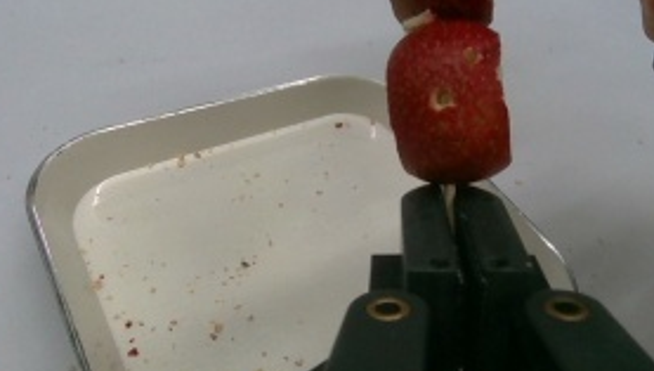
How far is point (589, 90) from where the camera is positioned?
0.291m

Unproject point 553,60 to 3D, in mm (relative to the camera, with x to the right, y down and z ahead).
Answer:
(144, -80, 310)

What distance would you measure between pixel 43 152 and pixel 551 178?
21.7 cm

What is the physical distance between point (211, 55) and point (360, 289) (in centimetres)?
15.2

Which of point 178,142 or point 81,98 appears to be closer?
point 178,142

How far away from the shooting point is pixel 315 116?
239 mm

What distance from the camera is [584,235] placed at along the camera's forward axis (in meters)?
0.212

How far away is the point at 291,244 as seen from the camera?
0.190 m

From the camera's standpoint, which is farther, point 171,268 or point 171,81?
point 171,81

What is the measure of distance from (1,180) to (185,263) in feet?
0.258

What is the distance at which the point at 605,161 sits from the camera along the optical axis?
0.247 m

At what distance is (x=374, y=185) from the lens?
21.5 cm

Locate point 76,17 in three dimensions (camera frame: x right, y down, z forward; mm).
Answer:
(-124, -84, 278)

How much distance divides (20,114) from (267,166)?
0.339 ft

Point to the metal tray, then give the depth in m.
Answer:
(131,152), 0.205 m

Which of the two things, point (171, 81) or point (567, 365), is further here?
point (171, 81)

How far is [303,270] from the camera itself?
18.3 centimetres

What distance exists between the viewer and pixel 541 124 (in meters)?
0.263
